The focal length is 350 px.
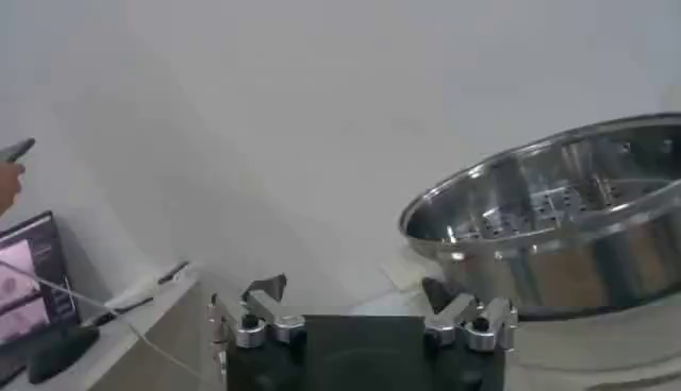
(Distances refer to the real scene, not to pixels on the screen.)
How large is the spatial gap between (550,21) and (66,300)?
3.461 ft

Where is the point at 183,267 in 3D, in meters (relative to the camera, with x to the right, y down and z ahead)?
(-0.326, 0.150, 0.737)

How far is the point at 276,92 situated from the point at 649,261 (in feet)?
1.950

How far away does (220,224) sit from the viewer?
73.9 cm

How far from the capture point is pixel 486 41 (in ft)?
2.030

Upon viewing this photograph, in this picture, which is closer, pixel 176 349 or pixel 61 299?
pixel 176 349

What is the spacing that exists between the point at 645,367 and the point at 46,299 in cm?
94.2

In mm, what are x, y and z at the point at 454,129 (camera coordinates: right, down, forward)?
(220, -126, 660)

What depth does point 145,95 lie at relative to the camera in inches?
26.86

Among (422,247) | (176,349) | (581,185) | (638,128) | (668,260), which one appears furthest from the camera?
(176,349)

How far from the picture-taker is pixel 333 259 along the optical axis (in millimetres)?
744

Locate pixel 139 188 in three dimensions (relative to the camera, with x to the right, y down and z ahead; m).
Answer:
(-0.413, -0.015, 0.727)

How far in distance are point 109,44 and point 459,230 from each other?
2.342ft

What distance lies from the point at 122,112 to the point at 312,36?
403 millimetres

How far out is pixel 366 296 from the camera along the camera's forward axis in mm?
758

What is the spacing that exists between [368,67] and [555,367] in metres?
0.536

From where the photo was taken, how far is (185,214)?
2.416 ft

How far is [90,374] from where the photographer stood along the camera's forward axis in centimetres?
44.8

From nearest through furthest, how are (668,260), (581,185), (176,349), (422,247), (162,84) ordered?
(668,260)
(422,247)
(581,185)
(176,349)
(162,84)

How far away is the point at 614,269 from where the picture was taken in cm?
23.8

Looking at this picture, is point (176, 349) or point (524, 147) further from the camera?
point (176, 349)

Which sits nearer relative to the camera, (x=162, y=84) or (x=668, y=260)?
(x=668, y=260)

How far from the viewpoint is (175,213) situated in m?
0.737
